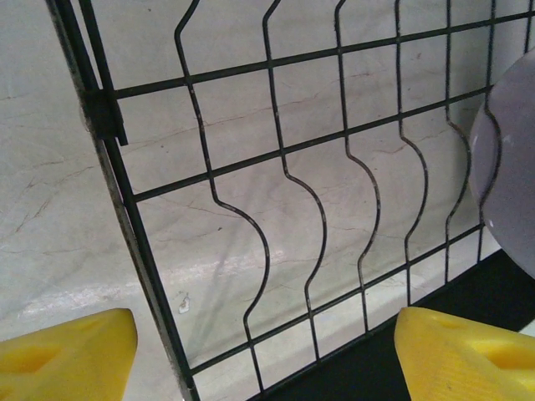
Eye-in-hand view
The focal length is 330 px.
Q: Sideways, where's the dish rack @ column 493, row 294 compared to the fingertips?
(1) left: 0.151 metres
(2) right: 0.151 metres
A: (2)
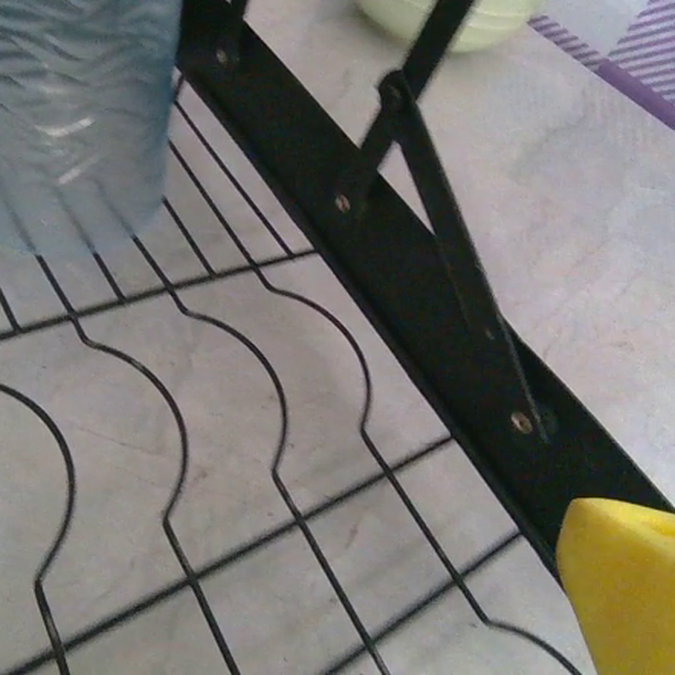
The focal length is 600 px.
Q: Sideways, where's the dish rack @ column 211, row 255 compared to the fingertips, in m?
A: Left: 0.018 metres.
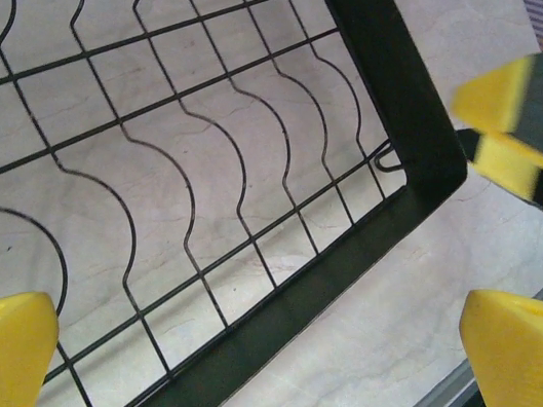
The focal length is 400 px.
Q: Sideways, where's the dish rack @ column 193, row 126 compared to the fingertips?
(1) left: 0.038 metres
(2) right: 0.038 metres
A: (1)
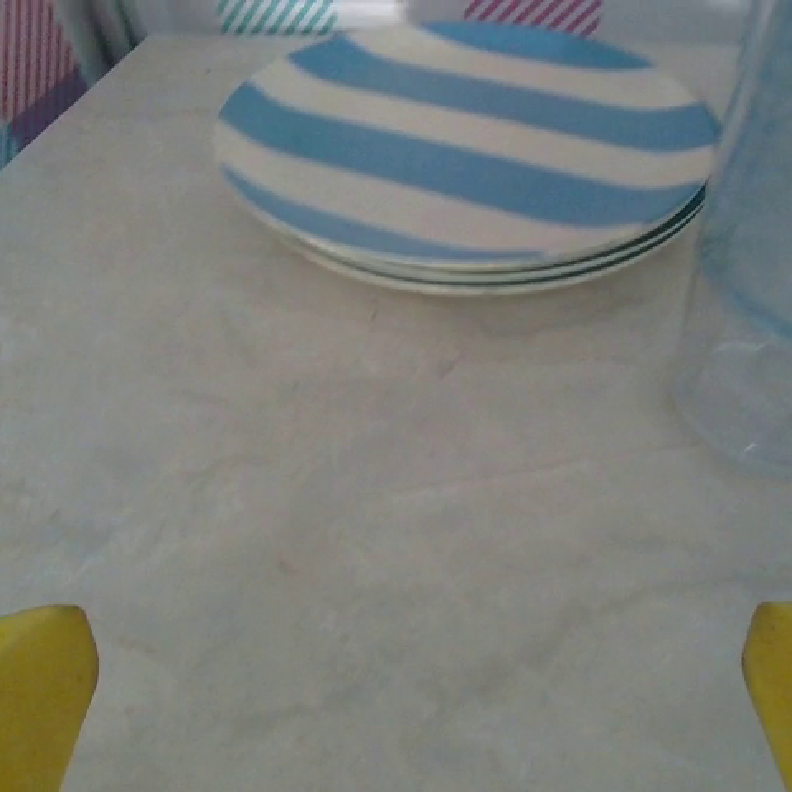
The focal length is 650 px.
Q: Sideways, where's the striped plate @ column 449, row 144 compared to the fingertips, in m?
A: Right: 0.015 metres.
